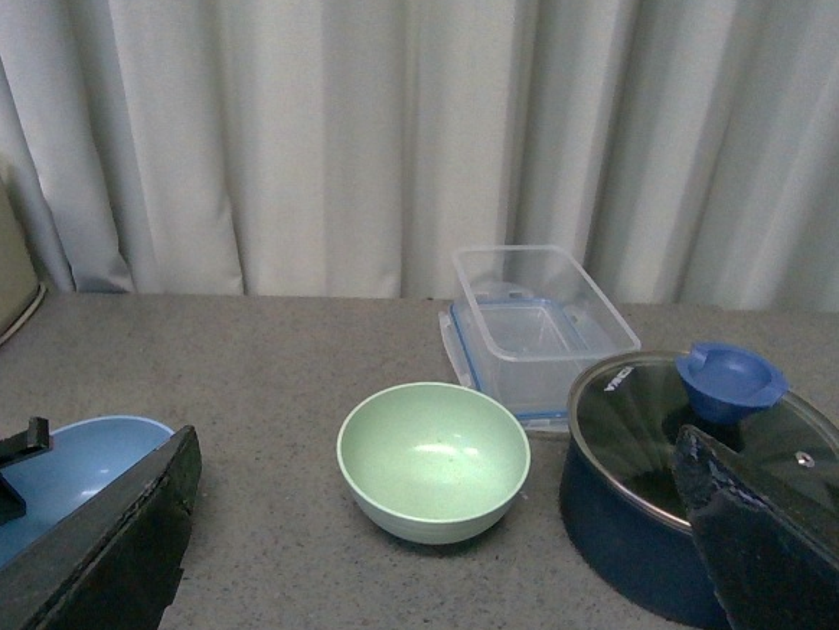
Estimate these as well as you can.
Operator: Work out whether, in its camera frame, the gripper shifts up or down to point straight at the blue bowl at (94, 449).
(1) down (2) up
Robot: (1) down
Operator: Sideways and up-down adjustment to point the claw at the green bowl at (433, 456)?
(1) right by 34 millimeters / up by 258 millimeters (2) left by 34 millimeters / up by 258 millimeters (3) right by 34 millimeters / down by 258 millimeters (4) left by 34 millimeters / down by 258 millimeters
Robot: (3) right by 34 millimeters / down by 258 millimeters
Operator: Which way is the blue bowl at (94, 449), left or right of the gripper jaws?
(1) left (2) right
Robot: (1) left
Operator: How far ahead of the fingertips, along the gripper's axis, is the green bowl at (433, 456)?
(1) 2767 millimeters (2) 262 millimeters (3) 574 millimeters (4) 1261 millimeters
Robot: (2) 262 millimeters
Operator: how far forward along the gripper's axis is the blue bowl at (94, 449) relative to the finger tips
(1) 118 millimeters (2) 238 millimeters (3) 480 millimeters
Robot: (2) 238 millimeters
